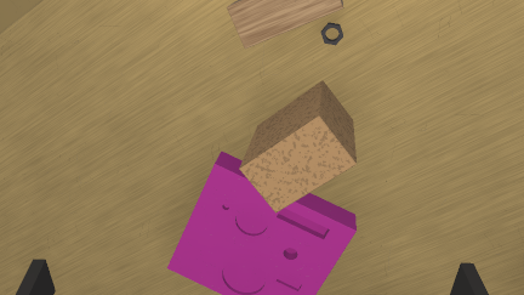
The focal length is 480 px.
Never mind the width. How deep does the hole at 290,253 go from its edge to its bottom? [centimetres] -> 1.0
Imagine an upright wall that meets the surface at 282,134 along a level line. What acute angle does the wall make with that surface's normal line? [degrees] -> 89
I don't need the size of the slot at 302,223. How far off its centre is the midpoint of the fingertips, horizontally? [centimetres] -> 16.6
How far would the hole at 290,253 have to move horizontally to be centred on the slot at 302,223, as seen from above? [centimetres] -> 3.6
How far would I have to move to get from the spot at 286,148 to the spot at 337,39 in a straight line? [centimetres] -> 10.8
